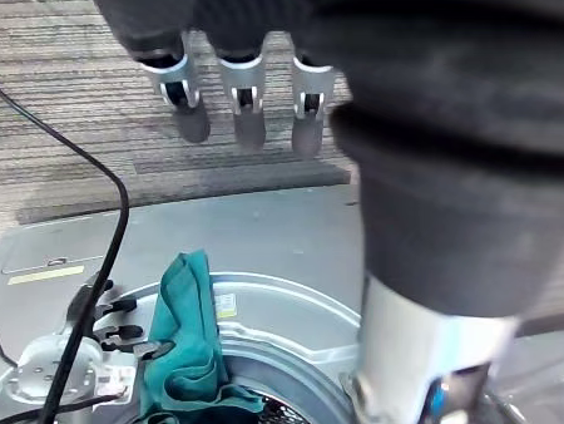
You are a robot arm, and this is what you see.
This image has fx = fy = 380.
closest to cam between the surface at (x=202, y=353) and the surface at (x=80, y=245)?
Answer:
the surface at (x=202, y=353)
How far into the scene is the surface at (x=530, y=281), counting from the camera?
Answer:
3.1 inches
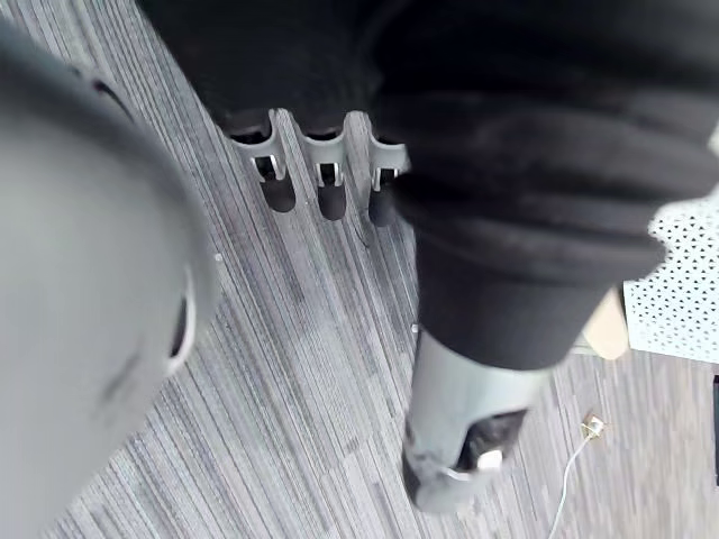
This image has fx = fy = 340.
closest to cam between the surface at (x=180, y=494) and the surface at (x=431, y=347)?
Answer:
the surface at (x=431, y=347)
How far into the scene is the surface at (x=320, y=49), counting from the camera?
Answer:
2.2 inches
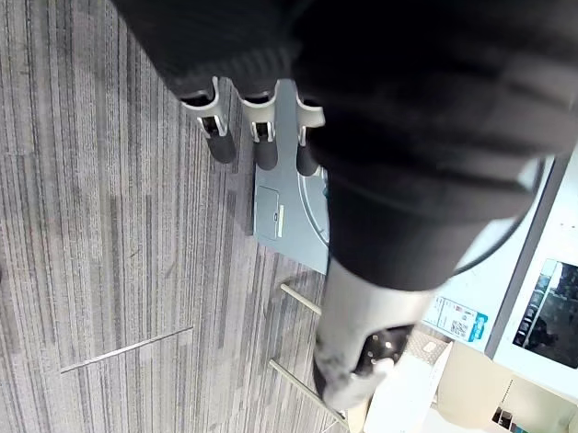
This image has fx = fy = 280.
closest to cam between the surface at (x=529, y=376) and the surface at (x=20, y=347)?
Answer:
the surface at (x=529, y=376)
How far into the scene is the surface at (x=190, y=150), counting from the camera?
Answer:
28.3 inches
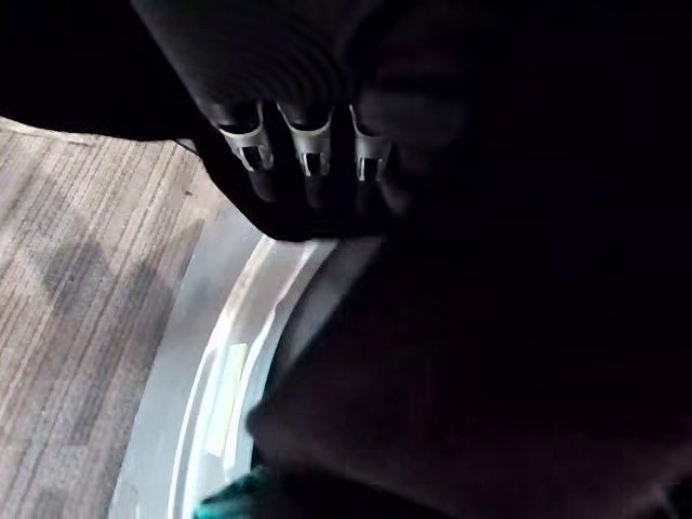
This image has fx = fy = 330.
closest to cam between the surface at (x=665, y=453) and the surface at (x=36, y=162)?
Answer:
the surface at (x=665, y=453)
How far into the scene is the surface at (x=79, y=425), counting from the camera?
Answer:
15.0 inches
